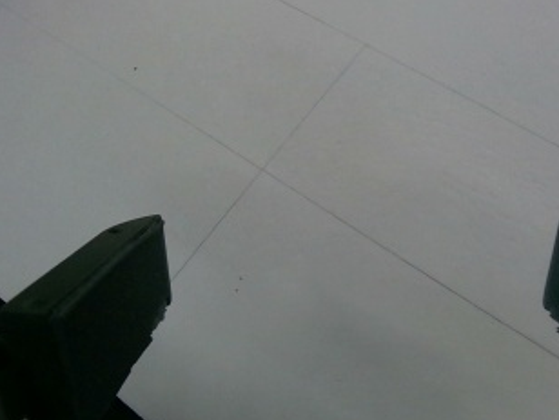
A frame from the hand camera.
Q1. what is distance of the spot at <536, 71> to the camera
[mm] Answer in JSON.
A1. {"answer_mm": 198}

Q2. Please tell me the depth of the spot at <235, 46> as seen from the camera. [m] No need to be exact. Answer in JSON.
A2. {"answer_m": 0.22}

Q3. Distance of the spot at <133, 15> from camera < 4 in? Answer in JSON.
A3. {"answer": false}

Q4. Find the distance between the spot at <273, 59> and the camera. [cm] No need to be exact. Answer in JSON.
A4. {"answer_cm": 21}

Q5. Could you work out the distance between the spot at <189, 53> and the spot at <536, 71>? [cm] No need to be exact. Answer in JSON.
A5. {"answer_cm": 19}

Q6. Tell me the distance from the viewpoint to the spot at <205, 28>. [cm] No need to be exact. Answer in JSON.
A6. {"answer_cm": 22}

